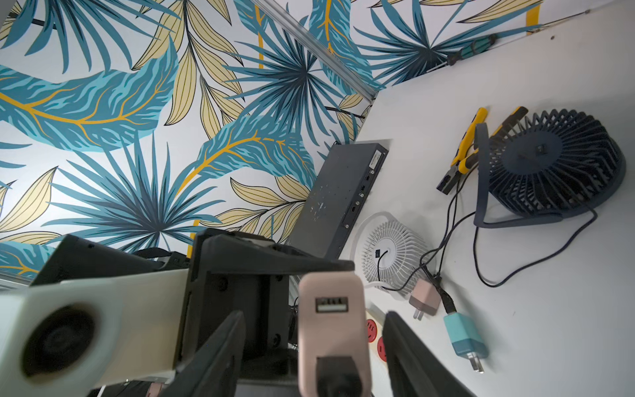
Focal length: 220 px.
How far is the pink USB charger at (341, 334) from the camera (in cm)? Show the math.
True size ≈ 2.5 cm
Edges: (297, 335), (367, 334)
Size in pixels = √((367 - 297)² + (335 - 334)²) = 70 px
Depth = focal length × true size / size in pixels = 220 × 2.5 / 70 = 7.9 cm
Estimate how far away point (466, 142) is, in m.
0.437
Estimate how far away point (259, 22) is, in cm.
73.1
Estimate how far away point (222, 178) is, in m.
0.763
